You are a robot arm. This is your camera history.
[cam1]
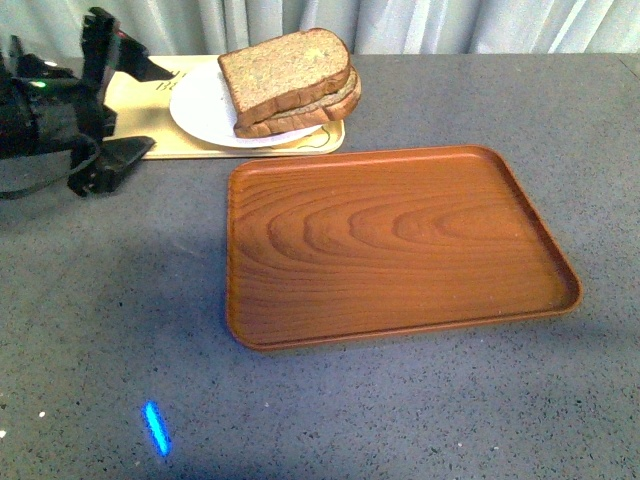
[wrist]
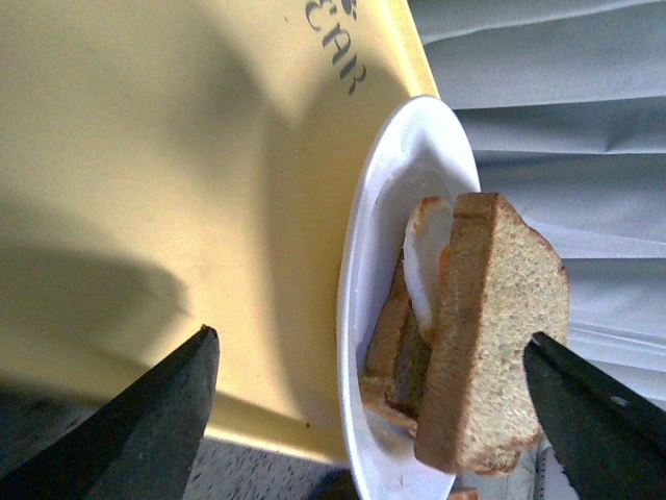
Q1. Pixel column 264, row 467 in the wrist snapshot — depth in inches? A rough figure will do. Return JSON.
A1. {"estimate_in": 6}

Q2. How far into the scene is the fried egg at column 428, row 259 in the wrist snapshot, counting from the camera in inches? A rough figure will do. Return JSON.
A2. {"estimate_in": 7}

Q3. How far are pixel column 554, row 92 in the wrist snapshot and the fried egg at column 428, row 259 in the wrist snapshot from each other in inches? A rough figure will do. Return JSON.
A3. {"estimate_in": 6}

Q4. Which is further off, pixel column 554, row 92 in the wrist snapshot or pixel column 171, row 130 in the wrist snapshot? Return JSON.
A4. {"estimate": "pixel column 554, row 92 in the wrist snapshot"}

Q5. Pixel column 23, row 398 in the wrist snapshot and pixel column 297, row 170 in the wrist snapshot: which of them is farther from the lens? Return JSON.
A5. {"estimate": "pixel column 297, row 170 in the wrist snapshot"}

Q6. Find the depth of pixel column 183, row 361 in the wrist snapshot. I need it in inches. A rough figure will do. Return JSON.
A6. {"estimate_in": 3}

